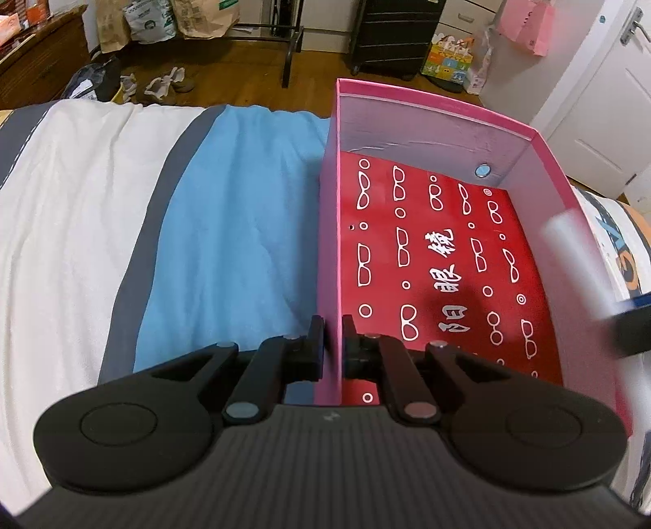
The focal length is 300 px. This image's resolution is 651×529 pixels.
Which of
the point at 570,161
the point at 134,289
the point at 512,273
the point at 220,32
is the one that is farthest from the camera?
the point at 570,161

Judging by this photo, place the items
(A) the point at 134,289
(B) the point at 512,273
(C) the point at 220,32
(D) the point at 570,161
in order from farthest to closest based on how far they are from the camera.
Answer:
1. (D) the point at 570,161
2. (C) the point at 220,32
3. (B) the point at 512,273
4. (A) the point at 134,289

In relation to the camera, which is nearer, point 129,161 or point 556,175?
point 556,175

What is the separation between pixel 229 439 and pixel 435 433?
0.04 m

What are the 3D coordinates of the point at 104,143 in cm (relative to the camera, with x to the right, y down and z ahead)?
(-26.6, -13.4, 27.2)

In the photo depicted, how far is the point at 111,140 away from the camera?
276 millimetres

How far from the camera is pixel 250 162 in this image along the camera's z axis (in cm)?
29.1

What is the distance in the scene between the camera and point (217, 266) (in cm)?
23.1

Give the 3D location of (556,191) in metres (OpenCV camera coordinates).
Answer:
(0.209, -0.059, 0.220)

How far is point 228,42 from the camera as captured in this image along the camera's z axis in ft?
3.87

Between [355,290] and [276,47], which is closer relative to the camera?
[355,290]

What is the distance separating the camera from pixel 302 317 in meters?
0.22

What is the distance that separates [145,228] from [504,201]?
353 millimetres

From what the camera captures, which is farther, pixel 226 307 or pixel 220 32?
pixel 220 32

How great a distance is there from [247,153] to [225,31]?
1.03 meters

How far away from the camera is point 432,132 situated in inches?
10.03

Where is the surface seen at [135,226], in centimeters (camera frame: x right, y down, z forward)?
(-17.3, -2.6, 23.3)

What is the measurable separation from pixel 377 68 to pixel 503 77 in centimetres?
63.8

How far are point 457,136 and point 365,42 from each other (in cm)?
113.7

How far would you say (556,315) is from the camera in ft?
0.70

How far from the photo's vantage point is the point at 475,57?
3.945 feet

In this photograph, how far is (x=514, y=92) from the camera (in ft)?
3.52

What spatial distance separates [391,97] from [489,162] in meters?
0.13
